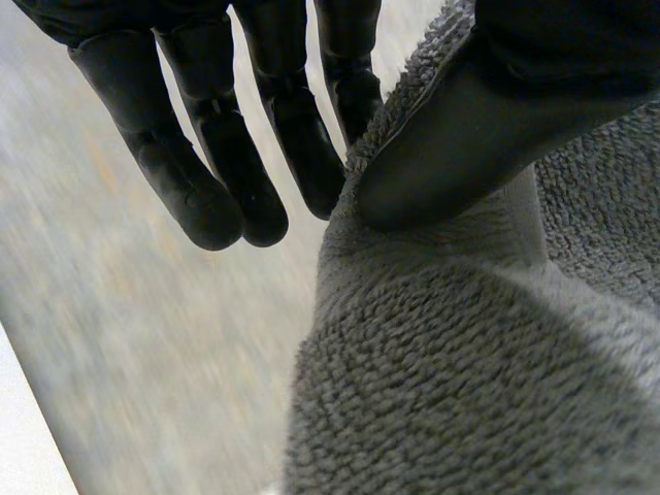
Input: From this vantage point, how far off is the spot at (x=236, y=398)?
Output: 0.66 m
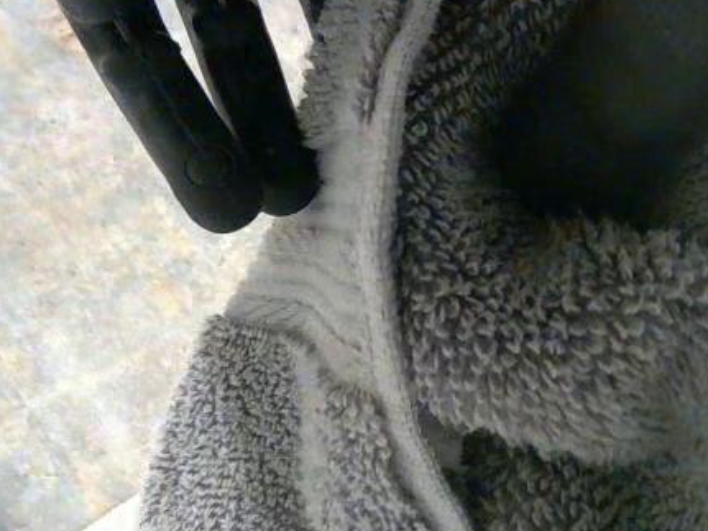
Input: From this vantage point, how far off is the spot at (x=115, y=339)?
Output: 0.64 m
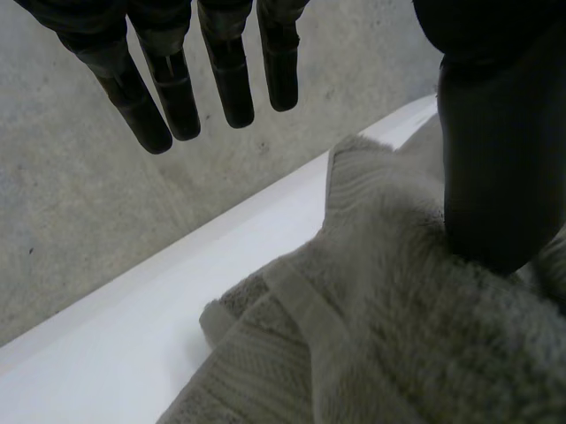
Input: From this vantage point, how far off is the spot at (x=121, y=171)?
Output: 0.56 m
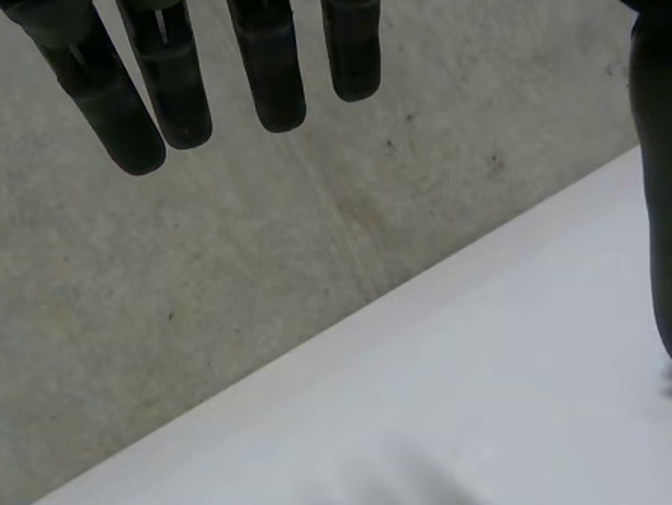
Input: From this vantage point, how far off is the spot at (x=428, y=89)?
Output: 0.70 m
